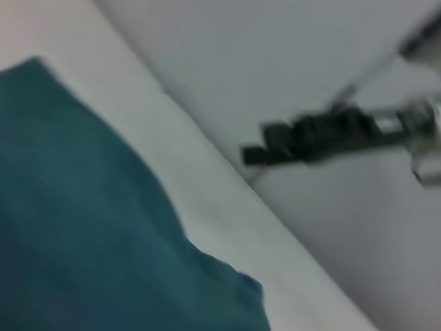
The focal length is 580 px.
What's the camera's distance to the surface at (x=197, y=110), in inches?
The camera is 34.2 inches from the surface at (x=197, y=110).

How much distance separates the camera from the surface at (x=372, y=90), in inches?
The camera is 30.4 inches from the surface at (x=372, y=90).

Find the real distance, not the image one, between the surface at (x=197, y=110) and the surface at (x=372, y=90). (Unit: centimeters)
About 25.3 centimeters, straight-line.

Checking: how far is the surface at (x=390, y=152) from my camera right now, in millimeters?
Around 768 millimeters.

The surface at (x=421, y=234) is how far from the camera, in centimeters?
The depth is 76.2 centimeters.

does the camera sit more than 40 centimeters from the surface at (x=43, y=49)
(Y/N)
Y

